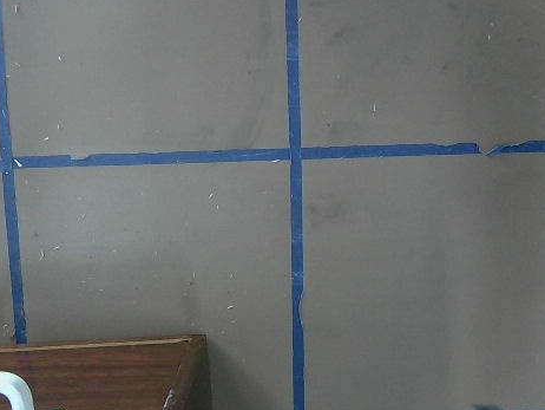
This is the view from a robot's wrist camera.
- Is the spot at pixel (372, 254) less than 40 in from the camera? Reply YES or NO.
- YES
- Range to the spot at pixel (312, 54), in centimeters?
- It's 45.1 cm away.
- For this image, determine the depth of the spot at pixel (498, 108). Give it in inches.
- Maybe 18.0 in.
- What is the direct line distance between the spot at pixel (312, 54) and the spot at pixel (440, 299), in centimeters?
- approx 23.3 cm
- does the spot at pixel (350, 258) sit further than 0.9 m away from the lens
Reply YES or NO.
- NO
